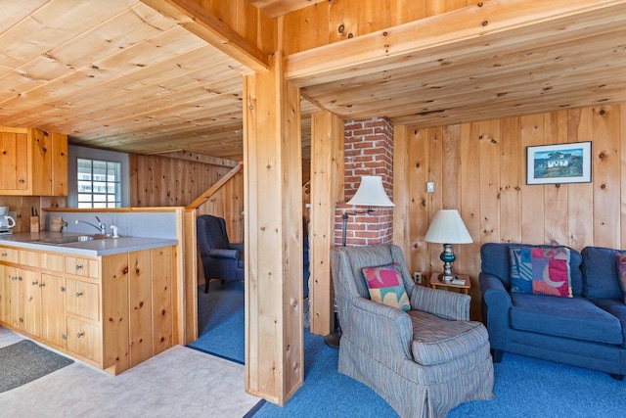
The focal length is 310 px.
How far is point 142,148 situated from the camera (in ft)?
14.7

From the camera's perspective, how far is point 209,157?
5.72 m

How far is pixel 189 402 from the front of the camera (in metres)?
1.88

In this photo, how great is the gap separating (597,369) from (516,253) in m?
0.96

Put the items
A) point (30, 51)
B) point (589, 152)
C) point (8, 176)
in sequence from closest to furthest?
point (30, 51)
point (589, 152)
point (8, 176)

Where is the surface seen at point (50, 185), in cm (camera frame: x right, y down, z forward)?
(-296, -26, 347)

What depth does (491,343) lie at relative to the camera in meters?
2.32

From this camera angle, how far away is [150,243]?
2457 mm

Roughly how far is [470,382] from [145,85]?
2.81 meters

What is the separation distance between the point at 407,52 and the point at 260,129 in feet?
3.00

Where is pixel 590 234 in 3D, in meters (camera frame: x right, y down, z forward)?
(2.52, 0.23, 2.79)

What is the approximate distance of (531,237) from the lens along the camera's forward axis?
299cm

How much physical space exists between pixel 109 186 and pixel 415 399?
4.74 metres

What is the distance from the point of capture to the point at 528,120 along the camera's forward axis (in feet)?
9.82

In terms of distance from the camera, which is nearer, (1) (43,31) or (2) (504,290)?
(1) (43,31)

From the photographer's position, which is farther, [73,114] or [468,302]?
[73,114]

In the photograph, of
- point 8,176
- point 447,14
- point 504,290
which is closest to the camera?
point 447,14

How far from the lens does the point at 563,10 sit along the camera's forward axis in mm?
1229

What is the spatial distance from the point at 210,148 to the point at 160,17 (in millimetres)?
3623

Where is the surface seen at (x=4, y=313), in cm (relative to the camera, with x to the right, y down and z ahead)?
(-290, 98, 289)

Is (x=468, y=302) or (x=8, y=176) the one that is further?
(x=8, y=176)

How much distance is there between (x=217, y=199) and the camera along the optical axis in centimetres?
495

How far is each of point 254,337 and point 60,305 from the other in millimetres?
1631
